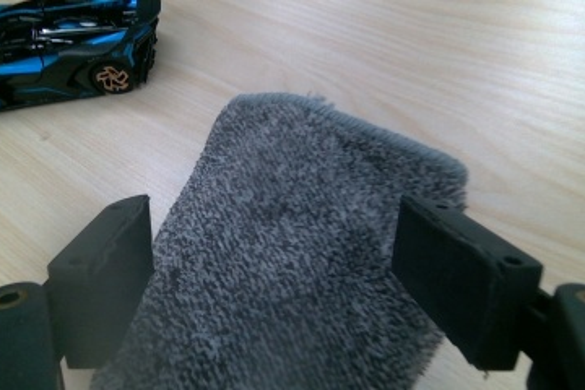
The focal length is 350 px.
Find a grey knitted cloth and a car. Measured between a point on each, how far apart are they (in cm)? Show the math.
Grey knitted cloth: at (278, 309), depth ≈ 10.4 cm
Car: at (33, 52), depth ≈ 18.3 cm
Difference in the image plane ≈ 16.1 cm
Depth difference = 18.3 - 10.4 = 7.9 cm
Straight-line distance = √(difference in the image plane² + depth difference²) = √(16.1² + 7.9²) = 17.9 cm
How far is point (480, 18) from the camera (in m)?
0.205
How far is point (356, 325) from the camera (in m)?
0.099
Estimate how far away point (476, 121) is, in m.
0.170
